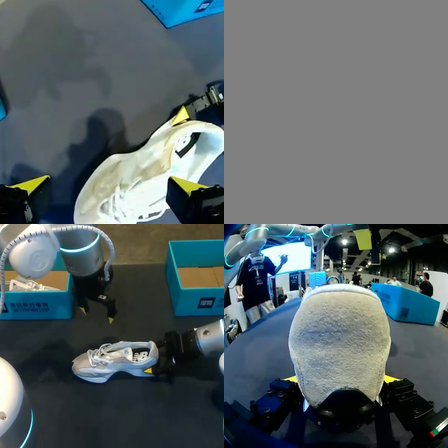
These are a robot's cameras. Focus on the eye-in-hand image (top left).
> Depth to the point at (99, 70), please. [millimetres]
About 309 mm from the camera.
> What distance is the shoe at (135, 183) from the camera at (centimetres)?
Around 19.6 cm.
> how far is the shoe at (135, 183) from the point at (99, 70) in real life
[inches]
Just about 8.5 in.
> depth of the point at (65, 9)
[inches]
The depth is 12.7 in.
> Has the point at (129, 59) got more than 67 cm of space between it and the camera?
No.
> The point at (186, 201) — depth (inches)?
Close to 3.0 in.
